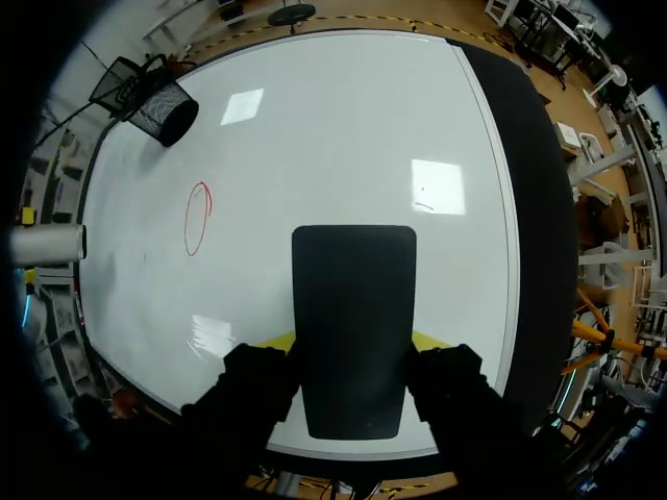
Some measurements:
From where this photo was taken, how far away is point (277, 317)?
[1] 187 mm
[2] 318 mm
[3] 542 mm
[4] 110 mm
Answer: [1] 187 mm
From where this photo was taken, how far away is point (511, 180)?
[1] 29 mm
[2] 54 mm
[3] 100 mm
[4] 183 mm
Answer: [4] 183 mm
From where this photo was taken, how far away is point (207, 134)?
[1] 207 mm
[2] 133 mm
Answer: [1] 207 mm
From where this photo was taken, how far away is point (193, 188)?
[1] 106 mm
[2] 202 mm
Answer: [2] 202 mm
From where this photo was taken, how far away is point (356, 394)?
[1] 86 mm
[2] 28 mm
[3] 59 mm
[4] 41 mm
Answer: [1] 86 mm
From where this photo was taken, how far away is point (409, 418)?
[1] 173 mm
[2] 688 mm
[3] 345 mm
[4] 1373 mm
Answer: [1] 173 mm
